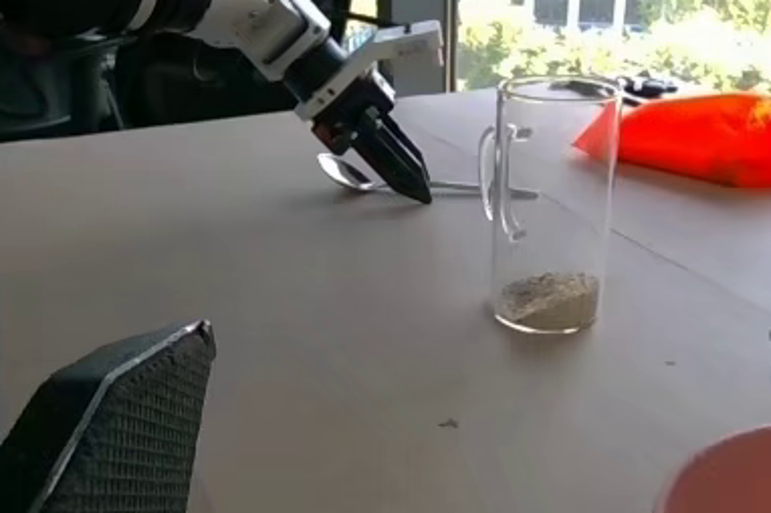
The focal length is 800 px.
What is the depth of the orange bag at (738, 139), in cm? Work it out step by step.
True span ≈ 7.9 cm
Edges: (738, 93), (738, 186)
Span in the image = 186 − 93 = 93 px
Depth = focal length × true span / span in the image = 800 × 7.9 / 93 = 68.0 cm
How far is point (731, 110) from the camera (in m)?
0.651
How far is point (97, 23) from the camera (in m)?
0.427
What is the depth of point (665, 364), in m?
0.409
